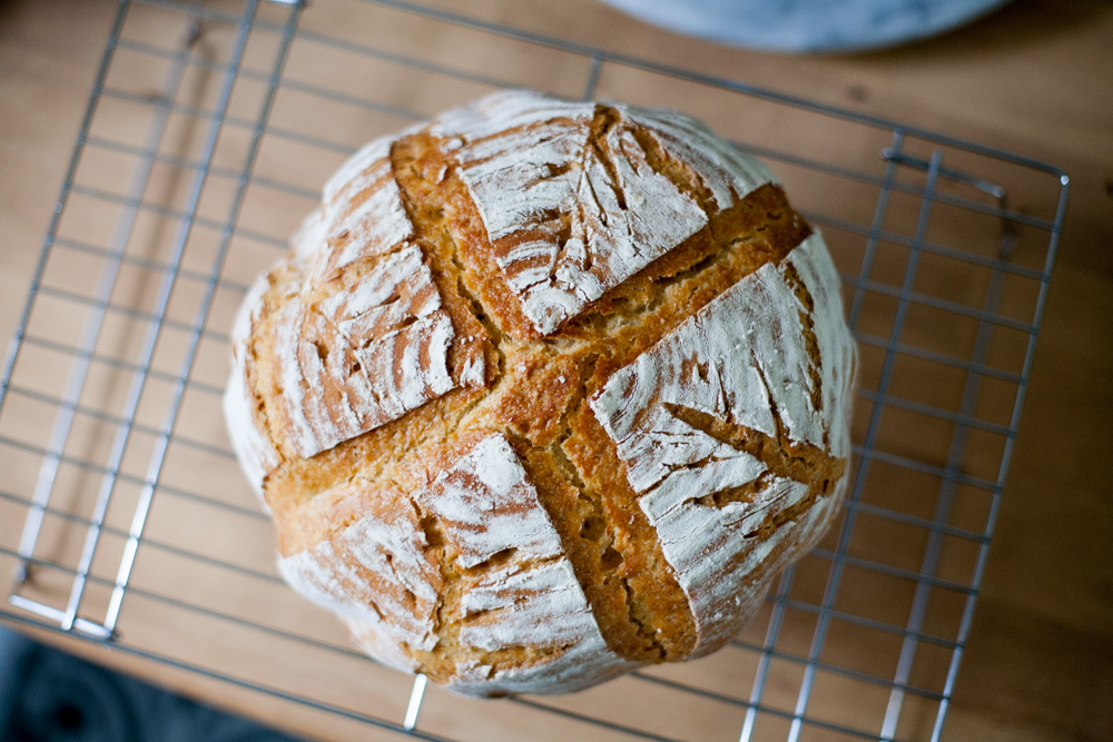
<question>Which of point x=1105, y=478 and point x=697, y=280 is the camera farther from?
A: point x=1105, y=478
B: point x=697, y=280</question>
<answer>A</answer>
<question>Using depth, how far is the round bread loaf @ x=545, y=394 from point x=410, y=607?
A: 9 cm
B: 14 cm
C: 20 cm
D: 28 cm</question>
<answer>A</answer>
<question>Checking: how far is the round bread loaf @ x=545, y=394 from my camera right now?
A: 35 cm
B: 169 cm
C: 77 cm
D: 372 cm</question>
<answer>A</answer>
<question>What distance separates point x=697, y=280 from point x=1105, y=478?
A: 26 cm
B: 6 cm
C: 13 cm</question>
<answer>A</answer>
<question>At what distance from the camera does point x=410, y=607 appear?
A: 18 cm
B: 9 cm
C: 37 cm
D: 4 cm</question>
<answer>C</answer>
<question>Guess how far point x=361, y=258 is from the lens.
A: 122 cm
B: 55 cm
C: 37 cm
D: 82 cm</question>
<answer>C</answer>
